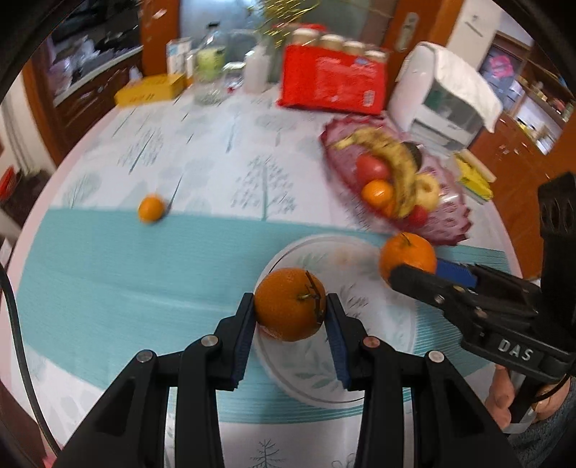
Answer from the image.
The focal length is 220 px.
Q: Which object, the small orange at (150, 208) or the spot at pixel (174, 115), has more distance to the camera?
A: That would be the spot at pixel (174, 115).
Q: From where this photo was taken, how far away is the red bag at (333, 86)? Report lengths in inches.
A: Estimated at 15.9 inches.
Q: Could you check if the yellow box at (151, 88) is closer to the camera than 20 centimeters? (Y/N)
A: N.
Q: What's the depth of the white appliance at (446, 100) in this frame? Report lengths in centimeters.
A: Maybe 36.6 centimeters.
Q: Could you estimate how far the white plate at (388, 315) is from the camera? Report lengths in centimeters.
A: Approximately 23.4 centimeters.
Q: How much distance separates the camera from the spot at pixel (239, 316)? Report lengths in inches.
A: It's 3.6 inches away.
